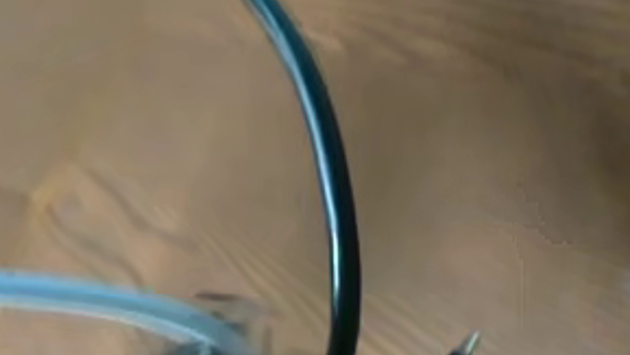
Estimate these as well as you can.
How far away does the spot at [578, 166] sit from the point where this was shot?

Roughly 0.327 meters.

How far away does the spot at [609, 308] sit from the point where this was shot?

Roughly 0.289 meters.

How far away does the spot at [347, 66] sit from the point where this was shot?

Roughly 0.521 meters.

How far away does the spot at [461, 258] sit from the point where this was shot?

Roughly 0.367 meters.

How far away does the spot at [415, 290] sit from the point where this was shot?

Roughly 0.385 meters.

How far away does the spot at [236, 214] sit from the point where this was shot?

Roughly 0.567 meters.

